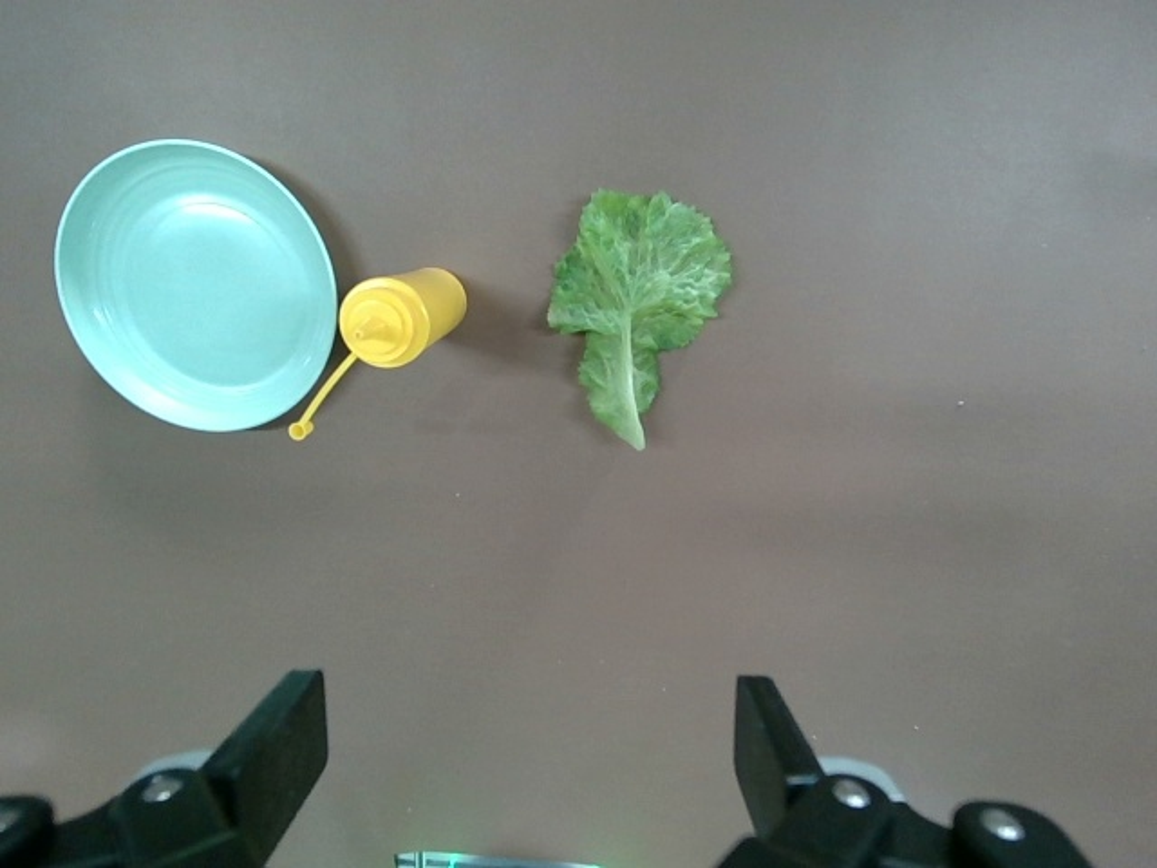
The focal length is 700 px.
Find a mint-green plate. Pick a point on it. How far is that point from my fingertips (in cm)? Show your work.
Where the fingertips would meet: at (536, 691), depth ~ 16.4 cm
Mint-green plate: at (194, 272), depth ~ 50.0 cm
Forward = object depth - fingertip depth = 50.0 - 16.4 = 33.6 cm
Right of the fingertips ~ -26.9 cm
Down from the fingertips ~ -17.8 cm
Straight-line distance = sqrt(forward**2 + right**2 + down**2) = sqrt(33.6**2 + (-26.9)**2 + (-17.8)**2) = 46.6 cm
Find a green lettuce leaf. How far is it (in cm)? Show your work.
Pixel: (640, 281)
Opposite edges: (582, 384), (682, 204)
Size in the image = sqrt((682 - 582)**2 + (384 - 204)**2) = 206 px
Real size ~ 14.0 cm
Distance = focal length * real size / size in the image = 700 * 14.0 / 206 = 47.6 cm
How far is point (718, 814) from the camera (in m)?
0.623
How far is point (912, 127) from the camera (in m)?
0.458
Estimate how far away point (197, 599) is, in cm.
58.2
